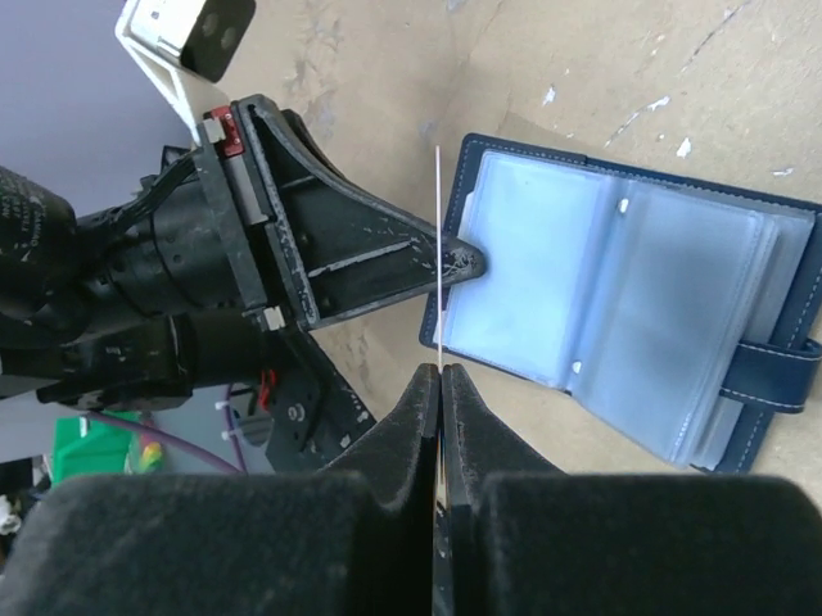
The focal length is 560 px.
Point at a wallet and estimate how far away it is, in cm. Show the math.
Location: (642, 302)
Edge pixels: (607, 423), (659, 173)
Size in the image = √((659 − 607)² + (423 − 173)²) = 255 px
True size ≈ 10.1 cm
Distance from the camera = focal length × true size / size in the image = 560 × 10.1 / 255 = 22.2 cm
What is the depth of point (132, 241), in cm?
23.9
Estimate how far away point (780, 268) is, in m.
0.18
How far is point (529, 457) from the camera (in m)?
0.08
